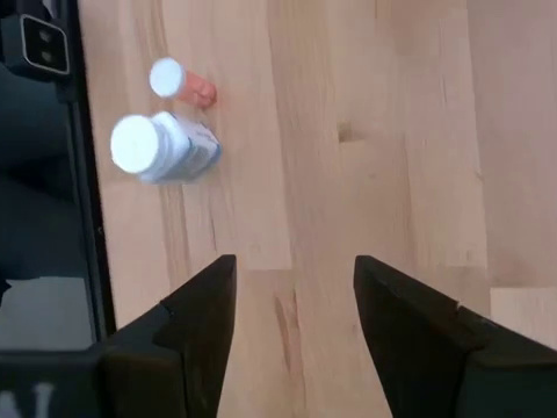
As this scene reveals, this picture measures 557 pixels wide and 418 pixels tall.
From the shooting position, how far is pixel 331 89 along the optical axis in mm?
292

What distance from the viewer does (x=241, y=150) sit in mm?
316

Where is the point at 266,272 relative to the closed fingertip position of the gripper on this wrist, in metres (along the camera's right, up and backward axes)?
(-0.016, -0.035, -0.209)

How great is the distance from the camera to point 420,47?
0.893 ft

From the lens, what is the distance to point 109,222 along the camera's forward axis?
36.0 cm

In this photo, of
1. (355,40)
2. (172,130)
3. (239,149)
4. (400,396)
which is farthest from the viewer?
(239,149)

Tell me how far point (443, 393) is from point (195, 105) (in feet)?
0.957

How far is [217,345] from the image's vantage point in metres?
0.081

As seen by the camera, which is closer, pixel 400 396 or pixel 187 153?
pixel 400 396

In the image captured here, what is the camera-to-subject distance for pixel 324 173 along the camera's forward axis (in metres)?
0.299

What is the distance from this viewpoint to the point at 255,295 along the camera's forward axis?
323 millimetres

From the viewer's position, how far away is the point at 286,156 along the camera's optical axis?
12.03 inches

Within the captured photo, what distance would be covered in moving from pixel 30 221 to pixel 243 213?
0.276 metres

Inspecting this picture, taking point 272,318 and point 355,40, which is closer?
point 355,40

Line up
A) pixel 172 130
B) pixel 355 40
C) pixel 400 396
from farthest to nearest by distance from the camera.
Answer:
pixel 355 40 > pixel 172 130 > pixel 400 396

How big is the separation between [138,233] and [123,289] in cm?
6.0

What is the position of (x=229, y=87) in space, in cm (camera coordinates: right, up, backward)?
(-4.2, 10.3, -31.5)

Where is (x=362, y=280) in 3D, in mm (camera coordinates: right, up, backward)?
(22, -19, -99)

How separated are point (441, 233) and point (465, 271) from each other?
1.24 inches

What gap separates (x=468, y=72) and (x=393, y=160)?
0.253 ft

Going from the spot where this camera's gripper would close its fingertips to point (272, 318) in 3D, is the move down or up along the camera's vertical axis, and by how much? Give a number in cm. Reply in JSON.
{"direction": "down", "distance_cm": 7.5}

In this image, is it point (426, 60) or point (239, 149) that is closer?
point (426, 60)

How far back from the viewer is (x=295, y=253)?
1.017 ft

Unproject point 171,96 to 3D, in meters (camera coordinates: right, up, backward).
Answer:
(-0.078, 0.081, -0.265)

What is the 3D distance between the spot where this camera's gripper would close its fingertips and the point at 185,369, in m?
0.055

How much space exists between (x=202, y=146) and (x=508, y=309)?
0.252 m

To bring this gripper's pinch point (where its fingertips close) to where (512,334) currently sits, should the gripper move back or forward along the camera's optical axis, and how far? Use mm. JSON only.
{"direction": "back", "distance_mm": 46}
